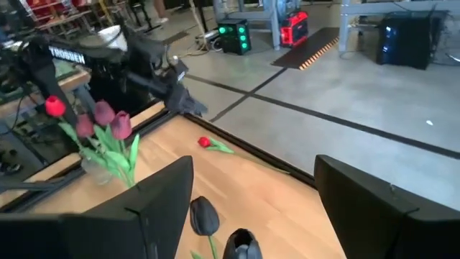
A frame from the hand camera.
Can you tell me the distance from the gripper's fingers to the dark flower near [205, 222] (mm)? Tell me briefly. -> Approximately 183 millimeters.
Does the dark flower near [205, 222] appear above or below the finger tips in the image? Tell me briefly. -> The dark flower near [205, 222] appears below the finger tips in the image.
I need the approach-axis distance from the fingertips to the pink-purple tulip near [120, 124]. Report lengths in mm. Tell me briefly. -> Estimated 252 millimeters.
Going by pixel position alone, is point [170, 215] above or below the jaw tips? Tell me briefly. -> In the picture, point [170, 215] is below the jaw tips.
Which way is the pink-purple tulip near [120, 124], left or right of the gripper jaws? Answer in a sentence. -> I'd say left.
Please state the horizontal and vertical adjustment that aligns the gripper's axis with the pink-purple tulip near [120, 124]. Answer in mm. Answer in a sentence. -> You'd move 185 millimeters to the left and 70 millimeters down.
